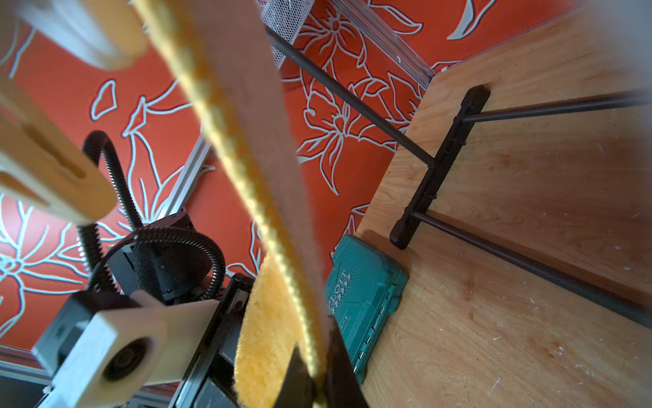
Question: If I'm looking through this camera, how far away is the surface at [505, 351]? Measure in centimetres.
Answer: 24.0

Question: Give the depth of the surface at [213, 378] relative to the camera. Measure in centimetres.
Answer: 14.9

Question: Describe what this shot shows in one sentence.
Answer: A tilted wrist-camera view of a wood-look table with a teal case and a dark rod frame on it, a blurry pink and yellow item up close, robot hardware at the left, and a red floral-patterned backdrop.

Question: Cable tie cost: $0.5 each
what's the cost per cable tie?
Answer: $0.5 each

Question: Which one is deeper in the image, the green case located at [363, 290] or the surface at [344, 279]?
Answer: surface at [344, 279]

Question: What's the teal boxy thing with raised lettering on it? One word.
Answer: Case

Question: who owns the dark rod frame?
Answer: Can't tell from the photo.

